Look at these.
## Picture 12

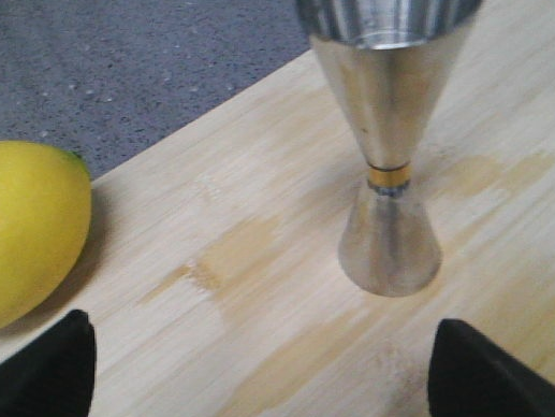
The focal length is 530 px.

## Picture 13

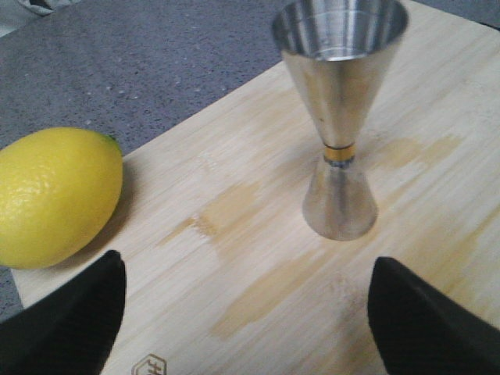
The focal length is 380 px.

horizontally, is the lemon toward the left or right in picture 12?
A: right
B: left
B: left
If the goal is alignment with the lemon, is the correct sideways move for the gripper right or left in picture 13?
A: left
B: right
A: left
